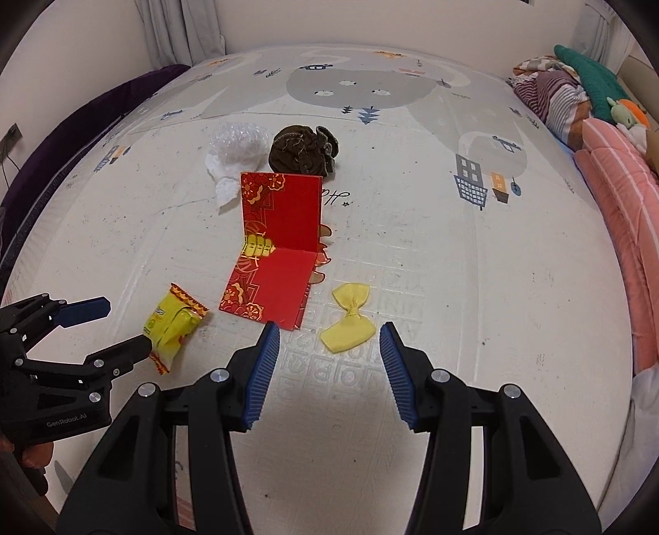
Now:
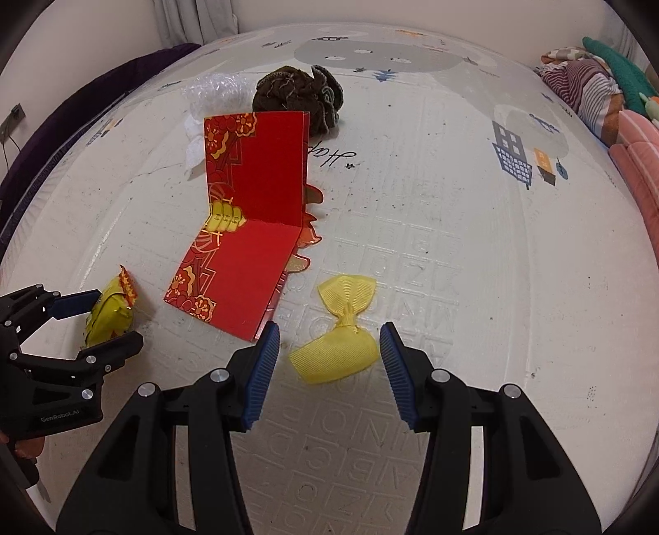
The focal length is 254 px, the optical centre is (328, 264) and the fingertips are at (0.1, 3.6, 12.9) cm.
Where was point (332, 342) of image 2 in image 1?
[344, 325]
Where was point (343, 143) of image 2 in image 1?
[339, 184]
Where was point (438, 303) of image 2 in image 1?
[410, 297]
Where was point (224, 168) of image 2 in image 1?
[258, 211]
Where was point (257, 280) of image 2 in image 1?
[290, 290]
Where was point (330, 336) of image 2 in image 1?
[343, 322]
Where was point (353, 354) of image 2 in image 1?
[359, 332]
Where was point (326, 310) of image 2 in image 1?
[339, 306]
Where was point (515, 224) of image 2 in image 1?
[468, 239]
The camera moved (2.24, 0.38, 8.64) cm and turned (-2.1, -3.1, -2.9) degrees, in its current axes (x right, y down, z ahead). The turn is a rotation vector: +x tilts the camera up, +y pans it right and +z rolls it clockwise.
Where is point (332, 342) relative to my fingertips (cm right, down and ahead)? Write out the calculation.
Match in image 1: (344, 325)
Lens distortion: small
Corrected for the turn = (344, 325) rotated by (2.1, 3.1, 2.9) degrees = (355, 317)
Disparity in y = 317 - 342 = -25 px
Pixels from centre = 317 - 264 = 53 px
Depth = (focal length · move down - pixels from centre · move ahead) / disparity = (254 · 0.38 - 53 · 8.64) / (-25) = (96.52 - 457.92) / (-25) = -361.4 / (-25) = 14.5 cm
Right of the camera = (x - centre x) · depth / focal length = (332 - 328) · 14.5 / 254 = 0.2 cm
Down from the camera = (y - centre y) · depth / focal length = (342 - 264) · 14.5 / 254 = 4.5 cm
From the fingertips = (right, down, depth) - fingertips = (0.2, 4.5, 14.5) - (0.1, 3.6, 12.9) = (0.1, 0.9, 1.6) cm
Between the fingers? maybe
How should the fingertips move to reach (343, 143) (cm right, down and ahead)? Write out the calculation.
Match in image 1: (339, 184)
Lens distortion: too large to triangulate
Depth by eye ≈ 22.5 cm
Right of the camera ≈ 1.4 cm
Down from the camera ≈ -11.7 cm
From the fingertips = (right, down, depth) - fingertips = (1.4, -11.7, 22.5) - (0.1, 3.6, 12.9) = (1.3, -15.3, 9.6) cm
Between the fingers? no
